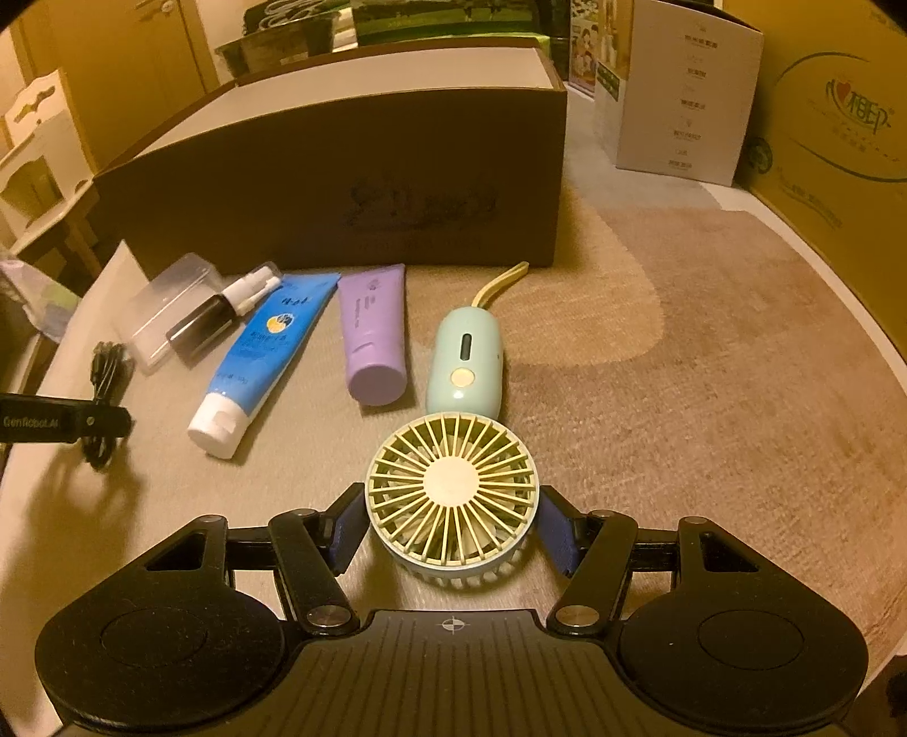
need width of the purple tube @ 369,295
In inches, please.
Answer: Approximately 1.2 in.
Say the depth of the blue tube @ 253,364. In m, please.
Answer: Looks like 0.210 m.
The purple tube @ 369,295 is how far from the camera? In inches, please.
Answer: Its depth is about 9.0 in.
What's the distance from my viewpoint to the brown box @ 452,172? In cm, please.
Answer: Looks like 21.0 cm.
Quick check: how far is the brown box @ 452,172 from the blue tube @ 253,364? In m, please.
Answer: About 0.150 m apart.
